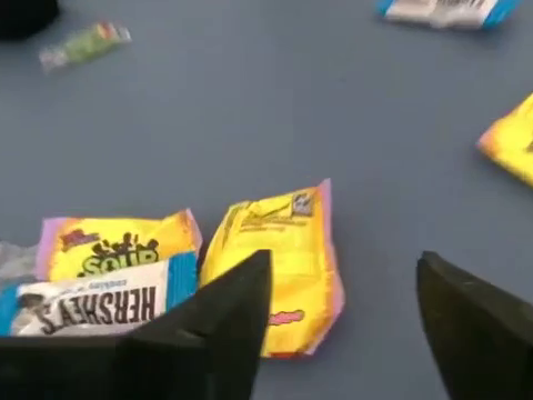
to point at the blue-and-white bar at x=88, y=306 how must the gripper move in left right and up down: 10.9 centimeters to the left and 4.1 centimeters down.
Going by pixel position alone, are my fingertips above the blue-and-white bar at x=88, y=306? Yes.
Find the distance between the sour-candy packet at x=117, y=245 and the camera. 17.6 centimeters.
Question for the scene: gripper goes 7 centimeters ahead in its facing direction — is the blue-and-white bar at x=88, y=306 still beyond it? No.
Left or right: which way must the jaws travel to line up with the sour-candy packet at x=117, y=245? Left.
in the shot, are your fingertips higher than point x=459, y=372 Yes.
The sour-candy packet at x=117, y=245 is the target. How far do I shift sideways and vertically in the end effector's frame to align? 10.7 centimeters to the left and 2.5 centimeters down.
